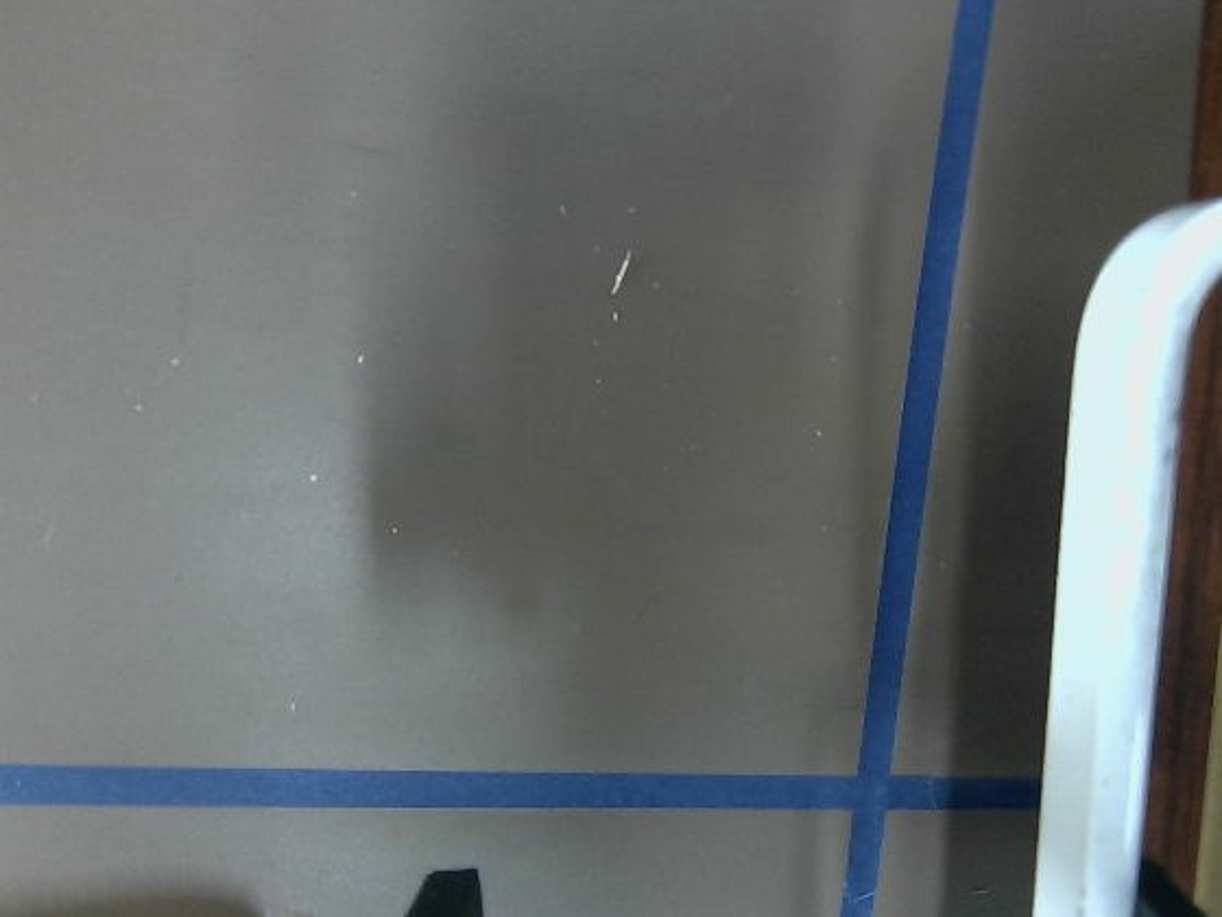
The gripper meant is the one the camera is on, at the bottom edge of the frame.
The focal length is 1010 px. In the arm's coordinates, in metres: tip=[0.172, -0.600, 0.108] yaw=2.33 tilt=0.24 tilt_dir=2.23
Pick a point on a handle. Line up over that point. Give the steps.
Handle: at (1113, 588)
Where the gripper would land: (653, 685)
Gap right in the picture ≈ 0.033 m
Gap up in the picture ≈ 0.053 m
Picture right, in the arm's axes = (cos(yaw), sin(yaw)) = (cos(2.33), sin(2.33)) = (-0.688, 0.725)
Picture up, in the arm's axes = (-sin(yaw), cos(yaw)) = (-0.725, -0.688)
Move = gap right × picture right + gap up × picture up = 0.033 × (-0.688, 0.725) + 0.053 × (-0.725, -0.688) = (-0.061, -0.013) m
New position = tip + move = (0.172, -0.600) + (-0.061, -0.013) = (0.111, -0.613) m
Length of the move = √((-0.061)² + (-0.013)²) = 0.062 m
Lined up before the move (within 0.02 m)? 0.062 ≥ 0.02, so no
